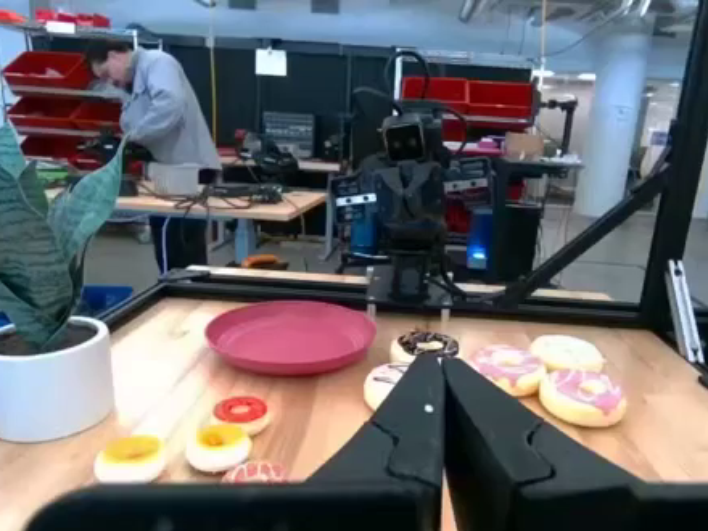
The breadth of the donut near (580, 395) is about 7.9 cm.
The distance from the camera to the donut near (580, 395) is 49.3 cm.
